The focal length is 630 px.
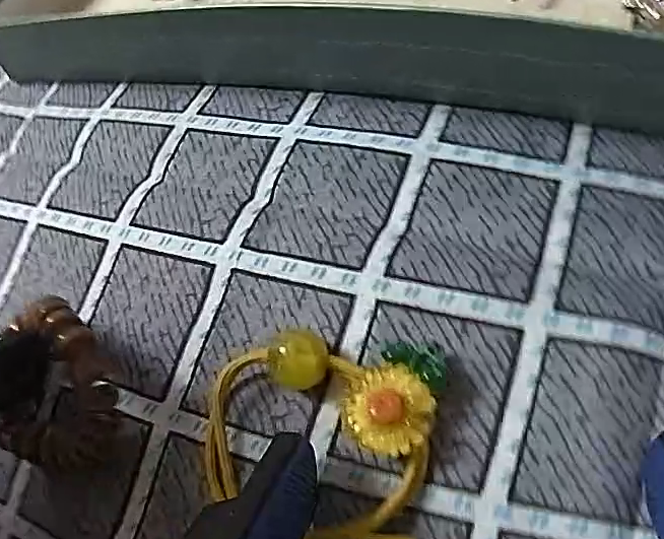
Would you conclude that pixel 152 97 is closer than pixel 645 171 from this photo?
No

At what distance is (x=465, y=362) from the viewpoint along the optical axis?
131mm

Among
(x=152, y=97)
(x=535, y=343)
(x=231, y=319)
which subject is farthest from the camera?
(x=152, y=97)

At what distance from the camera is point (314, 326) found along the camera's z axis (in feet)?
0.476

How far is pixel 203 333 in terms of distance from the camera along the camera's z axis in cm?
15.2

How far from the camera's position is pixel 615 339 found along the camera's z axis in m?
0.123

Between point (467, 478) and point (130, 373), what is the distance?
8.7 centimetres

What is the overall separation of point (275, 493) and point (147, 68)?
0.497 ft

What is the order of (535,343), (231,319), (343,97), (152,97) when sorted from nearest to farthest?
(535,343) < (231,319) < (343,97) < (152,97)

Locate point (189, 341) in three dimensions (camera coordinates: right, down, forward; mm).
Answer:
(-36, 17, 152)

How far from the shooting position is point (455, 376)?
130mm

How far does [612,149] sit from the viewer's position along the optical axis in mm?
147

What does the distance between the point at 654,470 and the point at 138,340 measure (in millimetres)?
124

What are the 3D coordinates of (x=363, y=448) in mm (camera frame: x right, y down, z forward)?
(6, 37, 128)

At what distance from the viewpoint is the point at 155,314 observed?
6.26 inches

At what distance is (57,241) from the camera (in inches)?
7.13

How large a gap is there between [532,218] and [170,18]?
118mm

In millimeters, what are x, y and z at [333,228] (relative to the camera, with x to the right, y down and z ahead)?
(0, -10, 156)

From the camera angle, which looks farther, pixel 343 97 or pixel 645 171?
pixel 343 97

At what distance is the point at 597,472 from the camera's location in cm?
11.1

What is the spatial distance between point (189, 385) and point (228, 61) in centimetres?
9.6

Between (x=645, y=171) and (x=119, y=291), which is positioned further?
(x=119, y=291)
